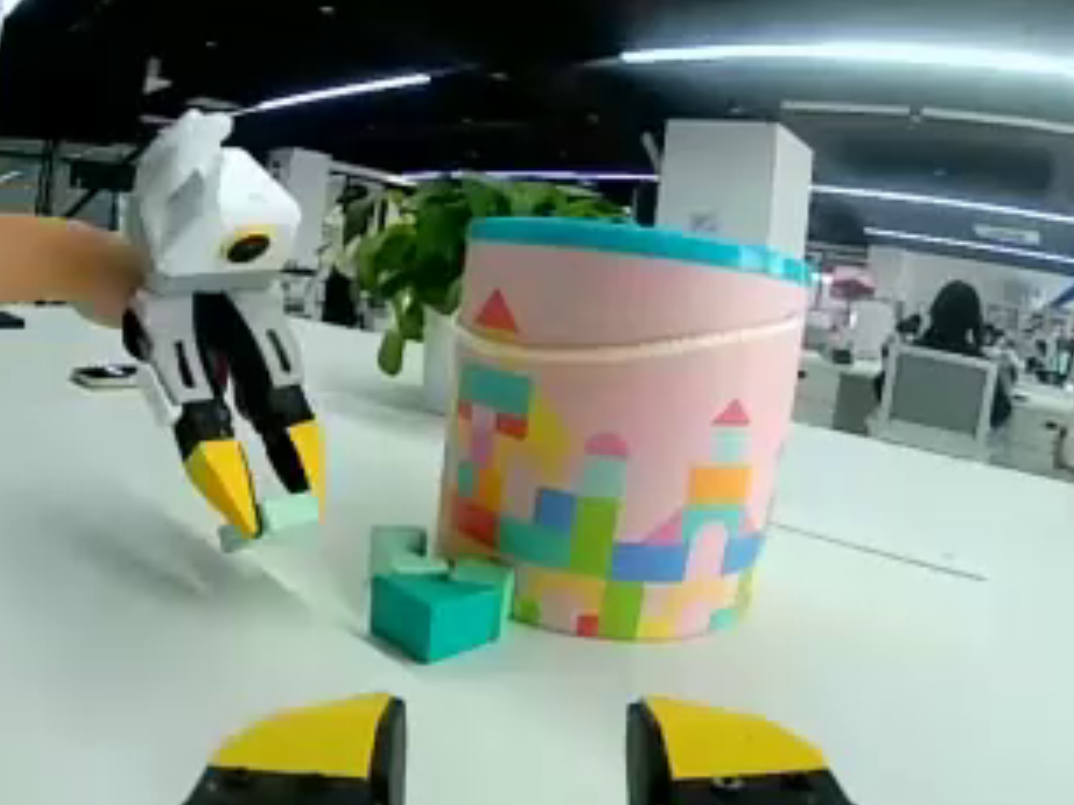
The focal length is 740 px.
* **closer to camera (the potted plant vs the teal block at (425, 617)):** The teal block
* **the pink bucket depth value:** 33.3 cm
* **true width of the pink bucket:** 17.3 cm
